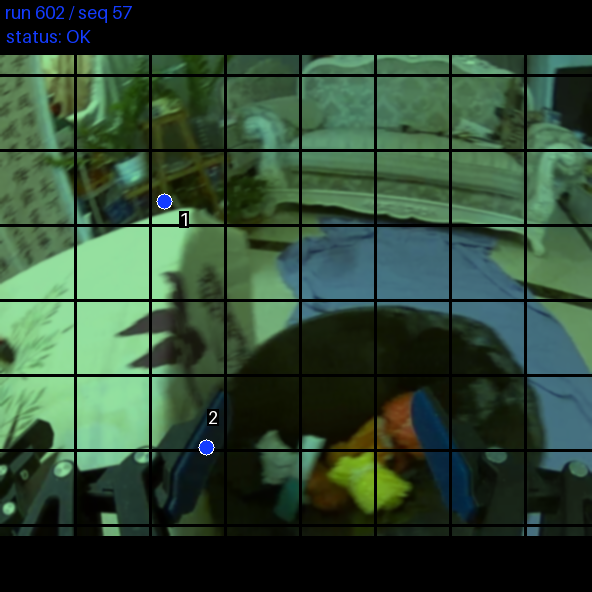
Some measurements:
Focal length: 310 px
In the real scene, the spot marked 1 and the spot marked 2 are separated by 57.3 inches, point to point.
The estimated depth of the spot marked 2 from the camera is 3.5 inches.
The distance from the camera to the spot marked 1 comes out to 52.0 inches.
